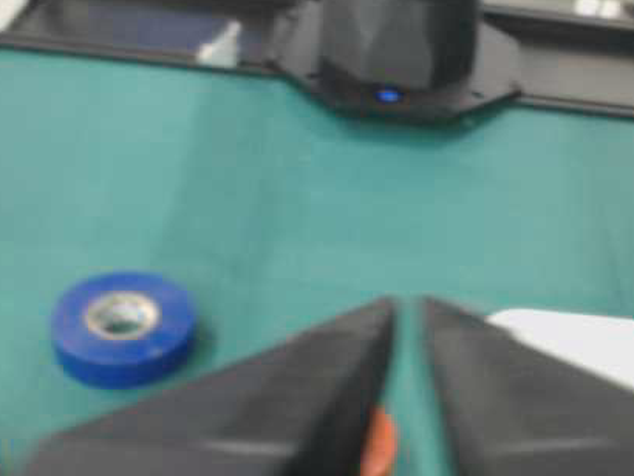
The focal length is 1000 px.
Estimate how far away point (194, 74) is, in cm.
77.5
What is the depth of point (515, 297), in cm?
60.7
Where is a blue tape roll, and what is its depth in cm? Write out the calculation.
Position in the image: (122, 326)
Opposite edges: (51, 329), (194, 329)
Apparent span = 194 - 51 = 143 px
Real span ≈ 7.0 cm
Depth = focal length · real span / apparent span = 1000 · 7.0 / 143 = 49.0 cm
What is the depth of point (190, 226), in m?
0.622
